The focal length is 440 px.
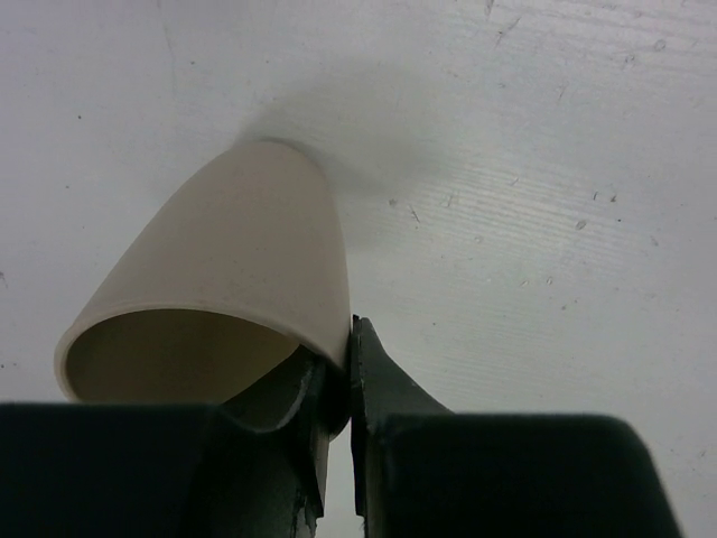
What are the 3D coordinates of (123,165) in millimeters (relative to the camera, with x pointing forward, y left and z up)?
(198, 111, 49)

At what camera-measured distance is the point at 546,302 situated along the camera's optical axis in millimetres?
215

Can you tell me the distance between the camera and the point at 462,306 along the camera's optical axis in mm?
221

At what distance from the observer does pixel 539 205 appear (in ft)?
0.621

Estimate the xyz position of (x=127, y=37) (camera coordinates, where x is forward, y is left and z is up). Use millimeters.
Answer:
(169, 94, 92)

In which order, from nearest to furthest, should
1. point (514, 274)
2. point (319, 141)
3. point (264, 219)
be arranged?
point (264, 219)
point (319, 141)
point (514, 274)

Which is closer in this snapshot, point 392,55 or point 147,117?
point 392,55

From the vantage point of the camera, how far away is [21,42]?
0.174 meters

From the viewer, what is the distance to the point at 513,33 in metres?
0.156

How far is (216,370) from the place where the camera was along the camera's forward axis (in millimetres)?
140

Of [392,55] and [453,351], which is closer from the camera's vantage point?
[392,55]

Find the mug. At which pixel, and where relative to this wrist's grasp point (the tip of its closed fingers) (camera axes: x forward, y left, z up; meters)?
[213,291], offset (-0.056, 0.024, 0.020)

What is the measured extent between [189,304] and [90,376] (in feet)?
0.157

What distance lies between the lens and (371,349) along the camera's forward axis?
11.2cm

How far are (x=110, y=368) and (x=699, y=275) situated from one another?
0.240m

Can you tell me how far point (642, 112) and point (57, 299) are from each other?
302 mm

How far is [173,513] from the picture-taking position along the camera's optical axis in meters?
0.029
